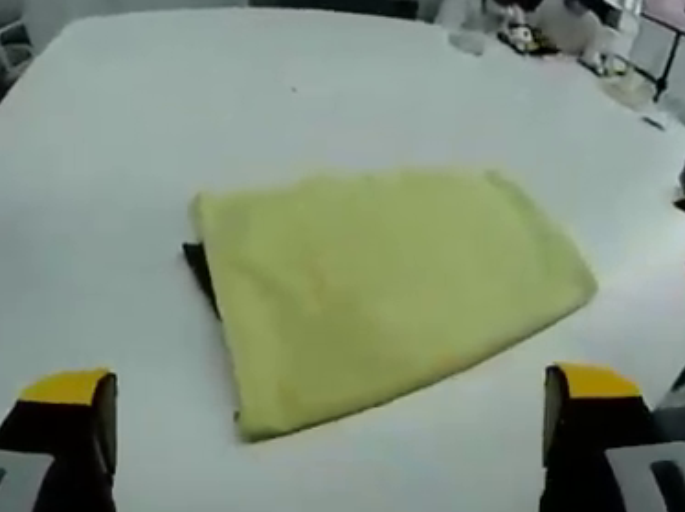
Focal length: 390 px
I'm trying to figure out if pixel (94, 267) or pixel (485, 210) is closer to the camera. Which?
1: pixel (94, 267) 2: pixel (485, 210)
1

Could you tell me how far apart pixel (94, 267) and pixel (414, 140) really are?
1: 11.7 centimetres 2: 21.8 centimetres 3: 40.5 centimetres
3

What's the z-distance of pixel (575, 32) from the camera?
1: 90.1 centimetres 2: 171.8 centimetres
2

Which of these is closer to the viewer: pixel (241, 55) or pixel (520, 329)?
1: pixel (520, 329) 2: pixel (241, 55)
1

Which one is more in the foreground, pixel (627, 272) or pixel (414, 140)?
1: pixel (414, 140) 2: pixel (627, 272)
2

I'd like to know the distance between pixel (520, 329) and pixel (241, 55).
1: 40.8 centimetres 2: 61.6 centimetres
2

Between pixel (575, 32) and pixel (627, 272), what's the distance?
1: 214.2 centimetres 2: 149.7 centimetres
1

